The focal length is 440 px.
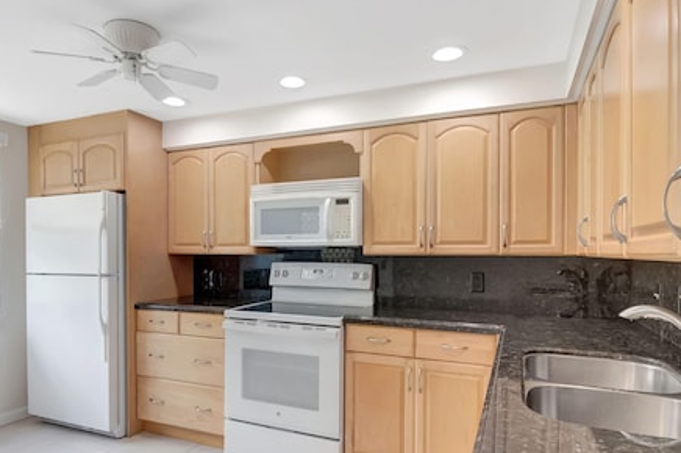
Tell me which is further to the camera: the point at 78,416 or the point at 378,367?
the point at 78,416

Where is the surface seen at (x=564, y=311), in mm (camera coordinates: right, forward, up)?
(1310, 2697, -509)

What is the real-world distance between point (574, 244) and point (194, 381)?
2462mm

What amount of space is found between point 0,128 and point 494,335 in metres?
3.65

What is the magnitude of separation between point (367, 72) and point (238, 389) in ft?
6.67

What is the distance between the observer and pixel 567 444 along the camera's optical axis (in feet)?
3.06

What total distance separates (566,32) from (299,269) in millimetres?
2010

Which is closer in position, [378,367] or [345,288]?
[378,367]

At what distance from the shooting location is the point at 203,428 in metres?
2.83

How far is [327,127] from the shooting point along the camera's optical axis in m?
2.92

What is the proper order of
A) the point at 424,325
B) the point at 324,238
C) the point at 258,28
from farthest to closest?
the point at 324,238 → the point at 424,325 → the point at 258,28

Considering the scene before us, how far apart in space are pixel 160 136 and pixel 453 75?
2147 millimetres

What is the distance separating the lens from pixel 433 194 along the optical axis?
8.96 ft

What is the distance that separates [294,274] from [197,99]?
1.33 m

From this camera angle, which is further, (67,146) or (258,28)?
(67,146)

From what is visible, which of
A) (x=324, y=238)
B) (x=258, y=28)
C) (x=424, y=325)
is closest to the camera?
(x=258, y=28)

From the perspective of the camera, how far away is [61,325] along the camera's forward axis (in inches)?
119

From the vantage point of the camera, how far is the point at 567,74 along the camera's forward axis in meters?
2.40

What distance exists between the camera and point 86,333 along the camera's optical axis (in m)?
2.93

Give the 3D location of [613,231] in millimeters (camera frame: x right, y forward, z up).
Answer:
(843, 1451, -22)

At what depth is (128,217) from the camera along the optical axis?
9.94 ft

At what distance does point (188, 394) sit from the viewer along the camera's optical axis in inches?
114

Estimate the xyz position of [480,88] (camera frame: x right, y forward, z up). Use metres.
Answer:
(0.78, 2.63, 0.78)
